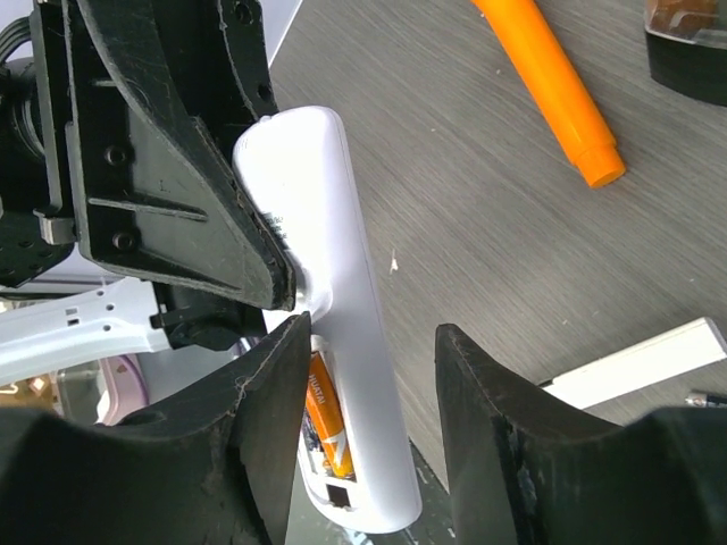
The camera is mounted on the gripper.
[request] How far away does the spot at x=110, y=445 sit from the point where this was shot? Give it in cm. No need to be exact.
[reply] about 4 cm
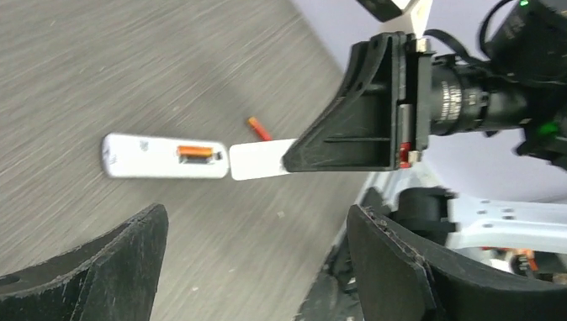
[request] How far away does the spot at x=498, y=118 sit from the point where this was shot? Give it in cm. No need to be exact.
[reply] about 29 cm
